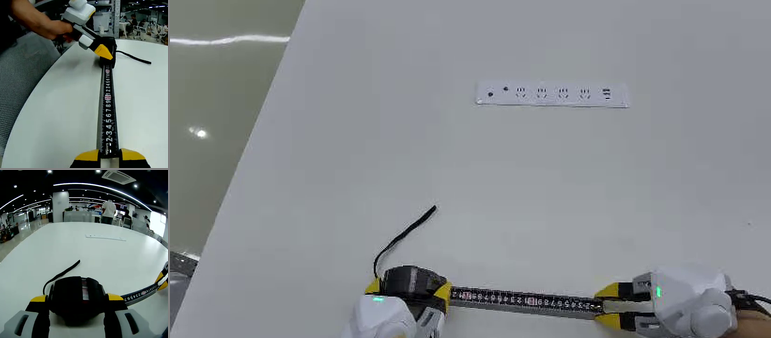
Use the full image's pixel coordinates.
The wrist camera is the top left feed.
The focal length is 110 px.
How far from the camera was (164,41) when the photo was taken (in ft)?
11.67

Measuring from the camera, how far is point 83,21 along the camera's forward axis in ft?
0.79

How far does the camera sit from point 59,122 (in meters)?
0.17

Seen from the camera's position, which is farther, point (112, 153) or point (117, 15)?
point (117, 15)

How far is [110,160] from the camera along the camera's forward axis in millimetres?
105

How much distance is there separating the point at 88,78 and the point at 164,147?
0.22 metres

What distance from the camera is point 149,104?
16.9 centimetres

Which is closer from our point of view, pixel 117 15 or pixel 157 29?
pixel 117 15

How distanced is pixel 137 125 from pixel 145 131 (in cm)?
1.6

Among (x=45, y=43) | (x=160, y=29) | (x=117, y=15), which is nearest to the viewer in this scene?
(x=45, y=43)

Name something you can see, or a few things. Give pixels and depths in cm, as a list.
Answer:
- blade (108, 112): 15.5 cm

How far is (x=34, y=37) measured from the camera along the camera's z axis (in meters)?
0.35

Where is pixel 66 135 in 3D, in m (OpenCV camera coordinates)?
(-0.032, 0.079, 0.151)

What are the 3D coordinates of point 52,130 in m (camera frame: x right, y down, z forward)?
(-0.058, 0.075, 0.163)

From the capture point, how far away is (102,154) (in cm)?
9.9

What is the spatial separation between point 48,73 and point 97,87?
0.602 feet

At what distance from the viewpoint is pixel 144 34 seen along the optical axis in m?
4.06

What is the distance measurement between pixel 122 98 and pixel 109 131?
0.09m
